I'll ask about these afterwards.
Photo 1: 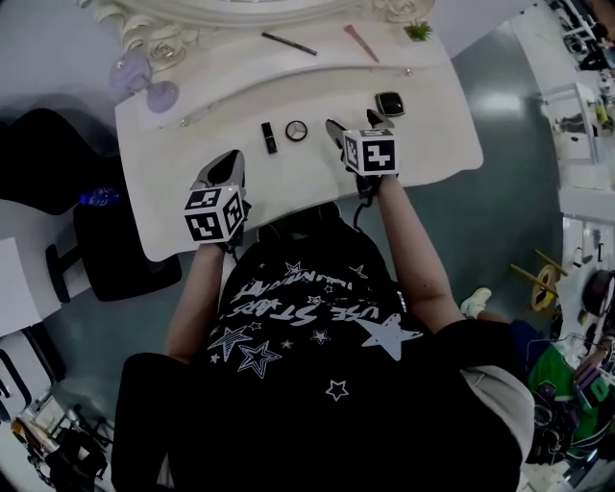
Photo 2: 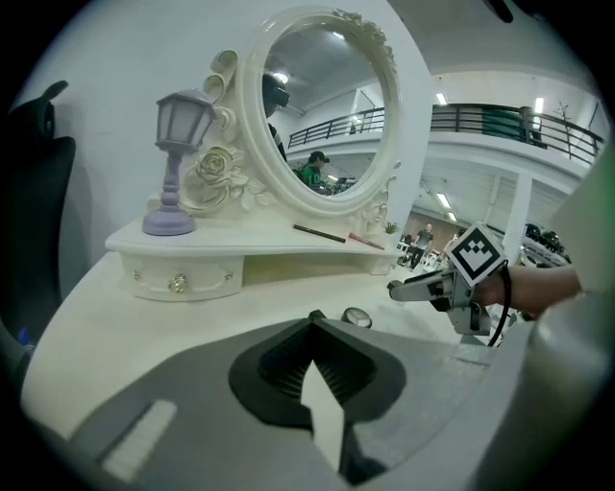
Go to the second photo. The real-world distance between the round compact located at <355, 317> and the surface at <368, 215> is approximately 381 millimeters.
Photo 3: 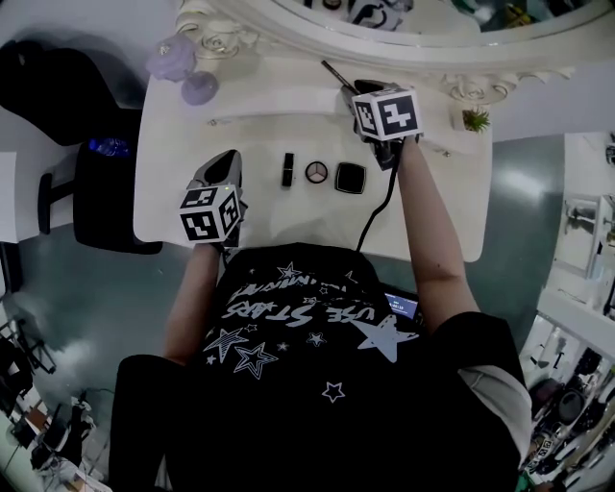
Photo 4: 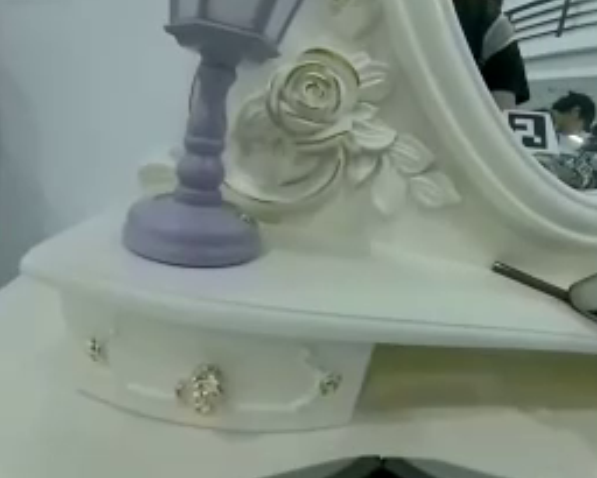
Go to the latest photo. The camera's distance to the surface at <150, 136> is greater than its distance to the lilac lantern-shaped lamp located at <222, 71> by 169 millimeters.
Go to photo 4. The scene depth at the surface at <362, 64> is 239 millimeters.
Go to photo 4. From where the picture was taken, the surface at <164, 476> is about 152 millimeters away.
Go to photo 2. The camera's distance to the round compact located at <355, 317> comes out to 211 millimeters.
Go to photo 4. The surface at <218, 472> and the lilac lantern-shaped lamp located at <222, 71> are 203 millimeters apart.
